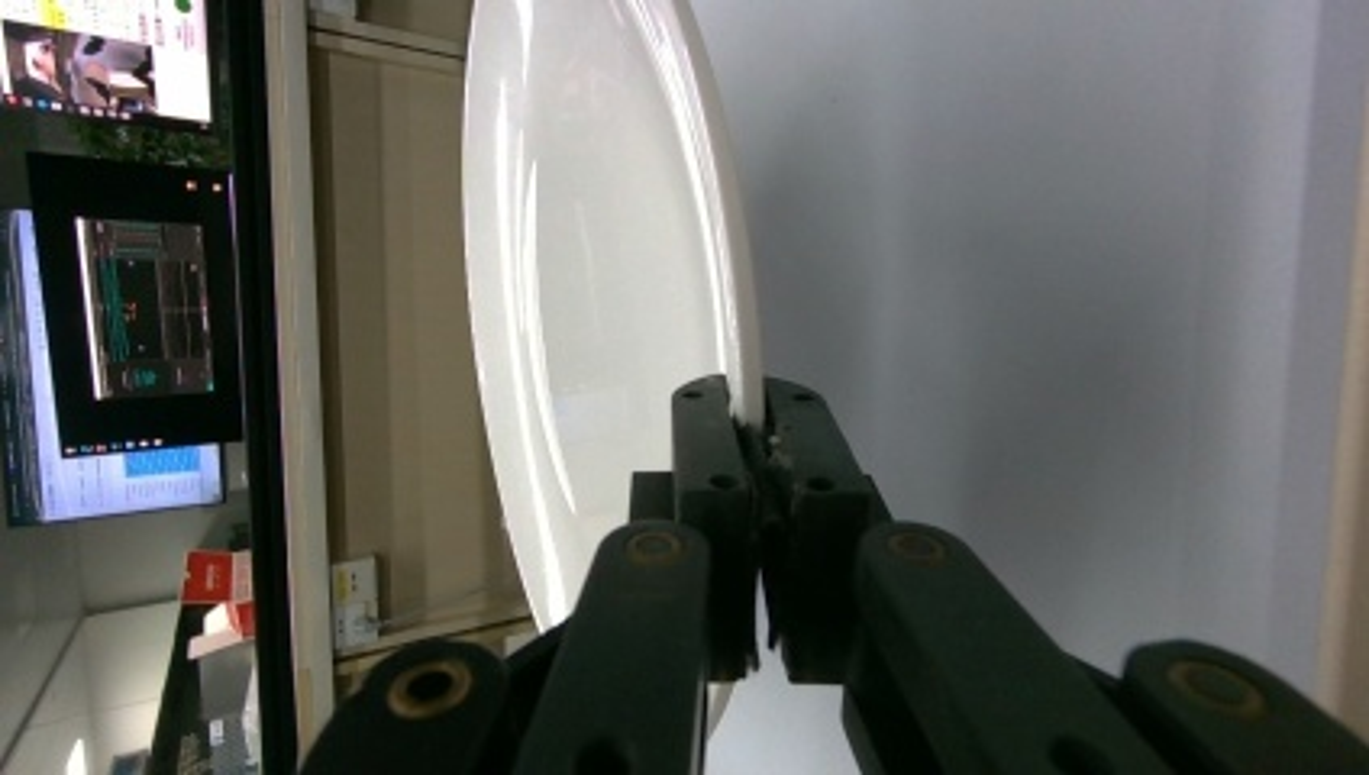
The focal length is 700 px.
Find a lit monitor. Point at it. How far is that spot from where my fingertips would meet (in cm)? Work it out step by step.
Where the fingertips would meet: pixel (744, 434), depth ≈ 11.4 cm
Lit monitor: pixel (143, 308), depth ≈ 143.0 cm
Forward = object depth − fingertip depth = 143.0 − 11.4 = 131.6 cm
Right of the fingertips ≈ -112.4 cm
Down from the fingertips ≈ -17.2 cm
Straight-line distance = √(forward² + right² + down²) = √(131.6² + (-112.4)² + (-17.2)²) = 173.9 cm
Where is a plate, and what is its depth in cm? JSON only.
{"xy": [598, 292], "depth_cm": 20.5}
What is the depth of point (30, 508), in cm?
324.3
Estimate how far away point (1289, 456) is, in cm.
11.1
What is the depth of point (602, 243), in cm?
19.9
